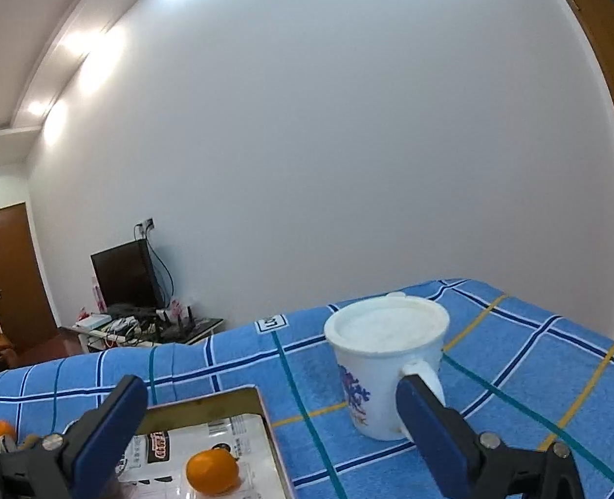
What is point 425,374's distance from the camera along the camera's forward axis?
170 millimetres

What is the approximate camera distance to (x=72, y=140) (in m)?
2.037

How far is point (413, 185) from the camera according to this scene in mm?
1019

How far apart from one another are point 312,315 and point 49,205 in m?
3.770

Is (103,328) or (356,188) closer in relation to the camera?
(356,188)

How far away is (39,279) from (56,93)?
264.7cm

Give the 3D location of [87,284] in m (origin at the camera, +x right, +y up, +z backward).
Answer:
(-2.130, -0.281, -2.352)

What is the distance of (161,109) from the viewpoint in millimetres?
1480

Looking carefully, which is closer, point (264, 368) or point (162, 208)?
point (264, 368)

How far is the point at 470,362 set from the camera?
0.791 ft

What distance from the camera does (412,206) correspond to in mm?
1037

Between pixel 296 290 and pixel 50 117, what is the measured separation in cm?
351.0

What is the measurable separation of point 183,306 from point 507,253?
1709mm

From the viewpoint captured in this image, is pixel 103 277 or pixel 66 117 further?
pixel 66 117

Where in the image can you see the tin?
(274, 446)

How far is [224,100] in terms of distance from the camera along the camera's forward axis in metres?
1.287

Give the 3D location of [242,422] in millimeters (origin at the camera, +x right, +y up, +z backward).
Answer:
(-57, -160, -240)

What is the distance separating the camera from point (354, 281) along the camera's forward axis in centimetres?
120.2
